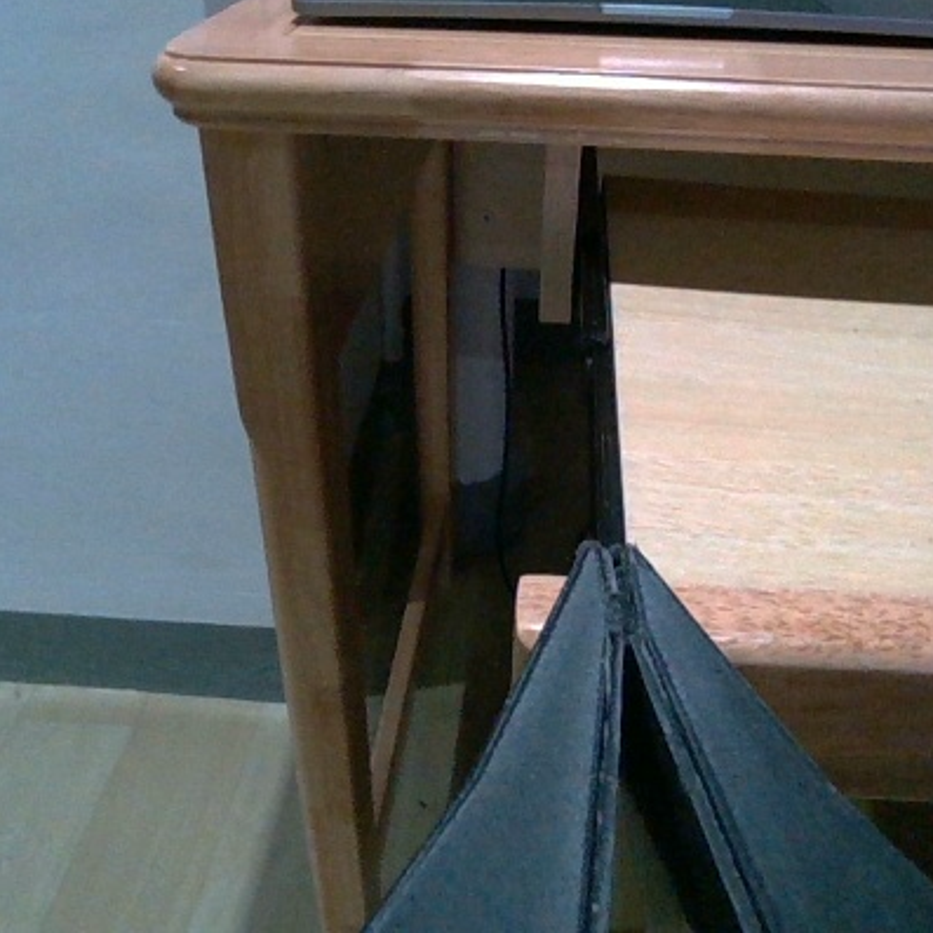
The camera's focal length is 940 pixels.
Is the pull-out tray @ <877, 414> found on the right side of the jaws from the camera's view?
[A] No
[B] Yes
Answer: [B] Yes
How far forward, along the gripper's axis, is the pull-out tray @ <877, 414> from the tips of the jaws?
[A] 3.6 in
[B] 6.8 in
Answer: [B] 6.8 in
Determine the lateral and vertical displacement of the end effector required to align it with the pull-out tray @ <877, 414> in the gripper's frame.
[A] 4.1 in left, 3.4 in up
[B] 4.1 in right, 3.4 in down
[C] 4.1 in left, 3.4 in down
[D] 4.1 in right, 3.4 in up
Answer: [B] 4.1 in right, 3.4 in down
